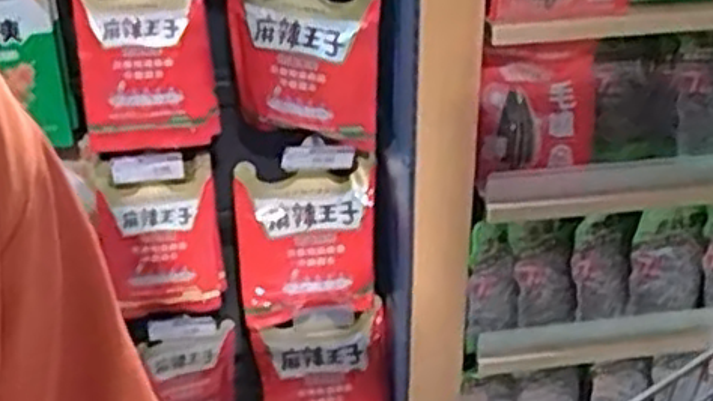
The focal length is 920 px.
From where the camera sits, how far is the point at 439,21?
1177mm

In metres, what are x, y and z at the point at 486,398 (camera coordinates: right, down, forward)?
(0.218, 0.333, 1.549)

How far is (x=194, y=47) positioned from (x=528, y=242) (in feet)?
1.91

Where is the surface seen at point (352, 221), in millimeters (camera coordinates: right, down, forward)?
(-6, 34, 1497)

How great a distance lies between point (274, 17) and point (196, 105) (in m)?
0.19

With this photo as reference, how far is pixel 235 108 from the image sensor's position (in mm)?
1438

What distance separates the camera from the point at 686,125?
136.4 centimetres

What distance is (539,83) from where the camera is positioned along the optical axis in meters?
1.33

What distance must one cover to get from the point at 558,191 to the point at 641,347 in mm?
323

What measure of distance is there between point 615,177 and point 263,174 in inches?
21.13

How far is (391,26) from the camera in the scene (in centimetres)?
126.2

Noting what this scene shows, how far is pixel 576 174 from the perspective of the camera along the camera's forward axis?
134.5cm

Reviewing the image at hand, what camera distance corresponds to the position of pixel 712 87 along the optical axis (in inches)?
54.51

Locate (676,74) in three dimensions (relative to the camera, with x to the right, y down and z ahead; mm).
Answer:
(483, -191, 1396)

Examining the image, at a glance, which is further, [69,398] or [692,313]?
[692,313]

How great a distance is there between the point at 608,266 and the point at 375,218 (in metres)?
0.38

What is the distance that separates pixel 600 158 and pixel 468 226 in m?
0.22

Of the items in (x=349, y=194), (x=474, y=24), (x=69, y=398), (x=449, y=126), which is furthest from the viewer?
(x=349, y=194)

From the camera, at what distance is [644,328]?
148.1 centimetres

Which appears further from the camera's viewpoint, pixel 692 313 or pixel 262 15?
pixel 692 313

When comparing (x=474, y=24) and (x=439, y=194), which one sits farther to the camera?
(x=439, y=194)

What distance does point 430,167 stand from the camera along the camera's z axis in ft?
4.45

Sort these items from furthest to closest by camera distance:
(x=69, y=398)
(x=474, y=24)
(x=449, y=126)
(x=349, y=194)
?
(x=349, y=194) > (x=449, y=126) > (x=474, y=24) > (x=69, y=398)
